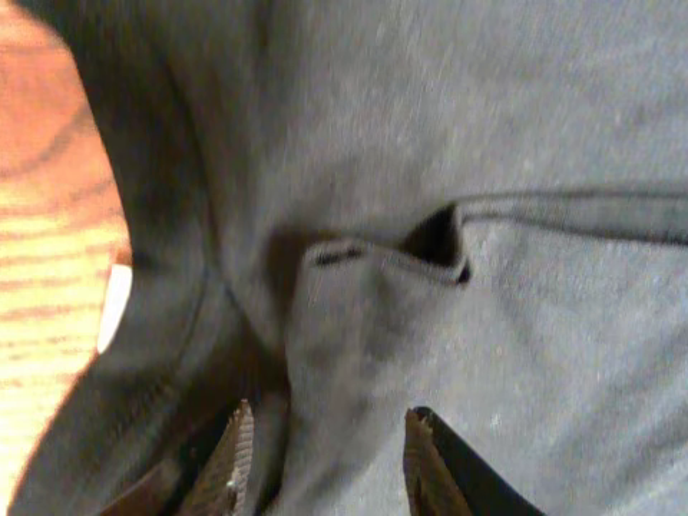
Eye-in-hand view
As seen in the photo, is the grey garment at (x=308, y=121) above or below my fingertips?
The grey garment at (x=308, y=121) appears above the fingertips in the photo.
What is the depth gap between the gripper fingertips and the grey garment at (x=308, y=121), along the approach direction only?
About 4.5 centimeters, forward only.
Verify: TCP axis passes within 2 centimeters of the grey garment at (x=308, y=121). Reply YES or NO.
NO
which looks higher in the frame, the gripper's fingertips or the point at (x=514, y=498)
In the frame, the gripper's fingertips appear higher than the point at (x=514, y=498).
